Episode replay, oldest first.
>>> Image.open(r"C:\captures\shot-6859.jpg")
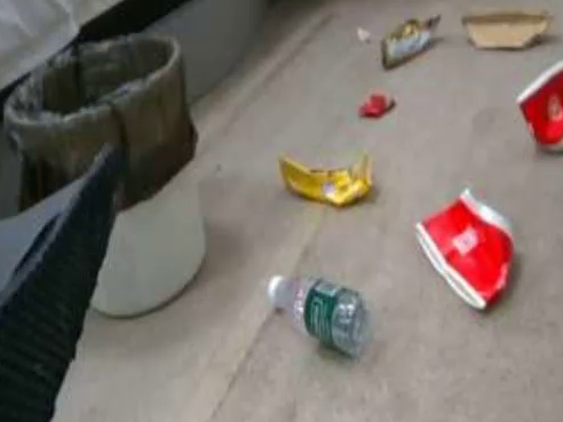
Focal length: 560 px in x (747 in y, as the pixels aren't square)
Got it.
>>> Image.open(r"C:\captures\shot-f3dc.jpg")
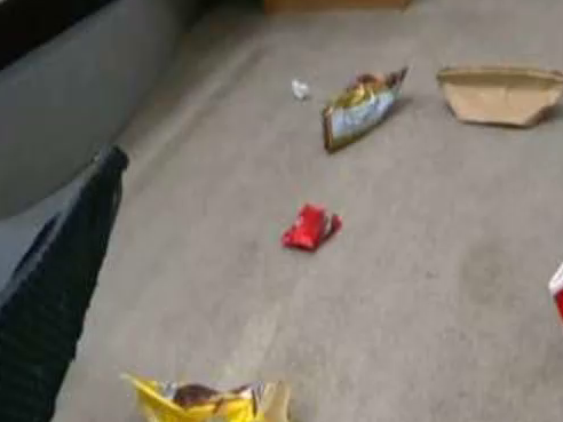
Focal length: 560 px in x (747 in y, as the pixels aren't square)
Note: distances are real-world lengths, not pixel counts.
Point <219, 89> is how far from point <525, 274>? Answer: 75 cm.
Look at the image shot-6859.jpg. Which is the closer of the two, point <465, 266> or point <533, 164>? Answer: Point <465, 266>.
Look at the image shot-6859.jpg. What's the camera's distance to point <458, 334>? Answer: 67 cm.
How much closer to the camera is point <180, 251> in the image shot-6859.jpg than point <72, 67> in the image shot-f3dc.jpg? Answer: 18 cm.
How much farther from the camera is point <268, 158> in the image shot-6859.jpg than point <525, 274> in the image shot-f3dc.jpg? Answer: 49 cm.
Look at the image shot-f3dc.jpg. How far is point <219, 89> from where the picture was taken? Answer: 121 cm.
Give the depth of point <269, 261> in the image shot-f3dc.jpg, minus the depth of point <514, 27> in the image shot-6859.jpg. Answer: -53 cm.
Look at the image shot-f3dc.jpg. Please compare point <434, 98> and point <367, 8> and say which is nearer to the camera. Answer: Point <434, 98>.
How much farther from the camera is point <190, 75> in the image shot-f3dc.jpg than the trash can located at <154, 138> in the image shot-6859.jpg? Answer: 53 cm.
